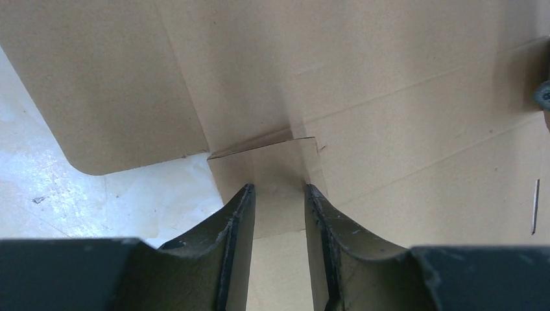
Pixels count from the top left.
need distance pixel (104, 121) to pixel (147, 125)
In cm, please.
The vector from pixel (104, 121) to pixel (147, 125) has a length of 1.8 cm.
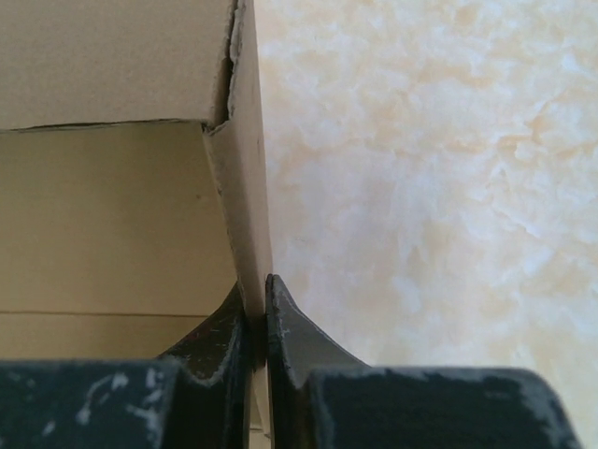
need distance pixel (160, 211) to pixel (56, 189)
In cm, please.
The vector from pixel (160, 211) to pixel (56, 189) has a length of 4.2 cm.
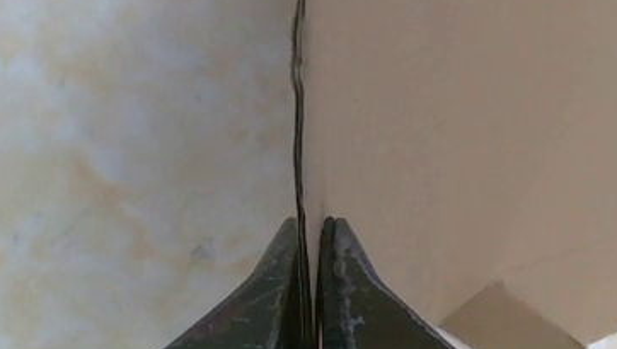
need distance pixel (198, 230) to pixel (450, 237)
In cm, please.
The vector from pixel (198, 230) to pixel (450, 237) has a length of 12.0 cm.
